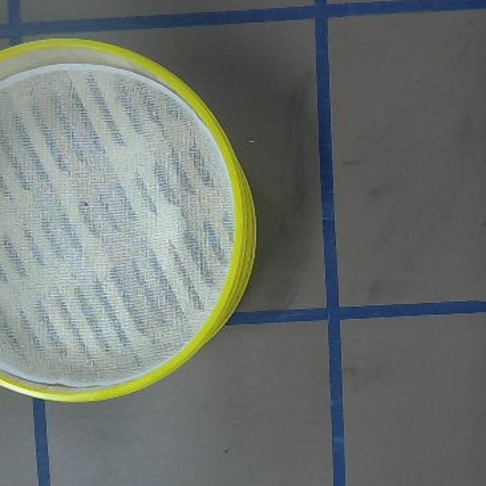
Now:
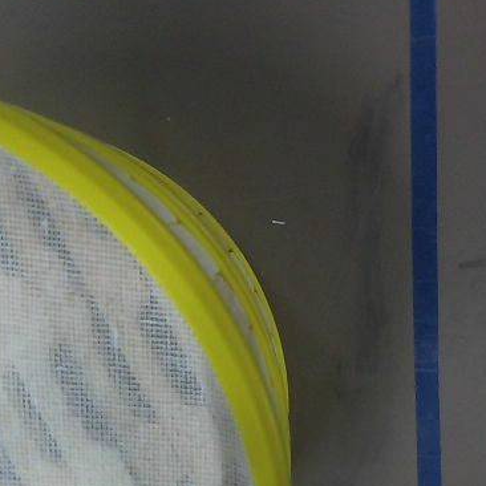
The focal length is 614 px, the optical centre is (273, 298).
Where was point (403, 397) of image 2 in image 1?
[316, 232]
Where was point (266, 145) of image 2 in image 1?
[246, 103]
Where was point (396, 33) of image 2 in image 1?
[309, 50]
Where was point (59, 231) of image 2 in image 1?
[159, 115]
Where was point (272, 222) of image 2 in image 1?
[249, 141]
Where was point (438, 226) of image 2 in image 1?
[332, 143]
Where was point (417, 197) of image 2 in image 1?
[321, 129]
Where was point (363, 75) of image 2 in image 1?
[293, 69]
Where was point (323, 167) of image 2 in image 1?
[274, 114]
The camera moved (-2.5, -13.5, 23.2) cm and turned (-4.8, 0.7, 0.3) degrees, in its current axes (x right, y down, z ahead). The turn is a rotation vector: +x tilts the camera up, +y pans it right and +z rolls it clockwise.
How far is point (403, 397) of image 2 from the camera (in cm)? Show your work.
Same point in image 1: (316, 232)
Lens distortion: small
Corrected for the turn = (316, 232) rotated by (4.8, -0.7, -0.3) degrees = (308, 179)
Shift in y = 179 - 397 = -218 px
Pixels from centre = 179 - 298 = -119 px
Depth = (focal length * move down - pixels from centre * move ahead) / shift = (614 * (-13.5) - (-119) * 23.2) / (-218) = (-8289 - (-2760.8)) / (-218) = -5528.2 / (-218) = 25.4 cm
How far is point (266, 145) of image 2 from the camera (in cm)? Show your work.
Same point in image 1: (246, 103)
Lens distortion: small
Corrected for the turn = (246, 103) rotated by (4.8, -0.7, -0.3) degrees = (236, 45)
Shift in y = 45 - 145 = -100 px
Pixels from centre = 45 - 298 = -253 px
Depth = (focal length * move down - pixels from centre * move ahead) / shift = (614 * (-13.5) - (-253) * 23.2) / (-100) = (-8289 - (-5869.6)) / (-100) = -2419.4 / (-100) = 24.2 cm
